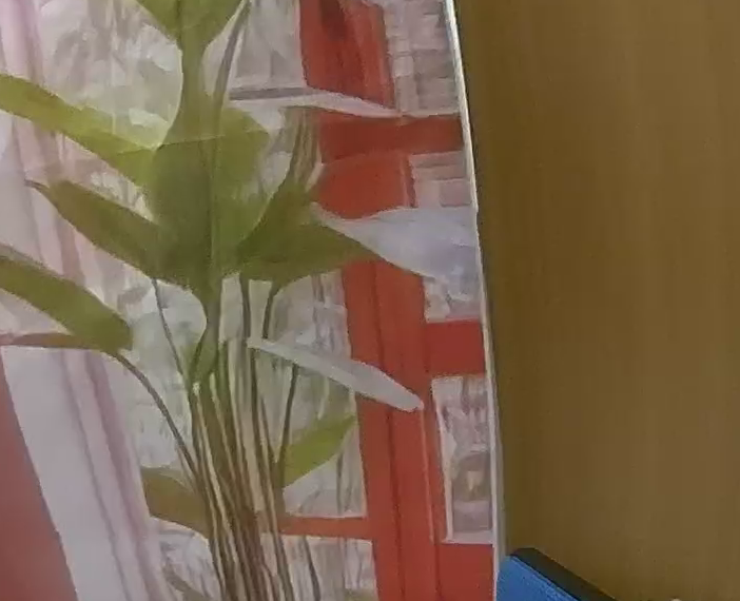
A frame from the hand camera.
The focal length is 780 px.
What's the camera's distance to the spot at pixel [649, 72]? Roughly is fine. It's about 584 millimeters away.
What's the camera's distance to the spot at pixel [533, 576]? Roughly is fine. It's about 114 millimeters away.
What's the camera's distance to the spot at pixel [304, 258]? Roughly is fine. It's about 592 millimeters away.
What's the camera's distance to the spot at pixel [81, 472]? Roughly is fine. It's about 629 millimeters away.
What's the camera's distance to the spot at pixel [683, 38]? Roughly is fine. It's about 576 millimeters away.
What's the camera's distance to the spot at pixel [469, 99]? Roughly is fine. It's about 584 millimeters away.
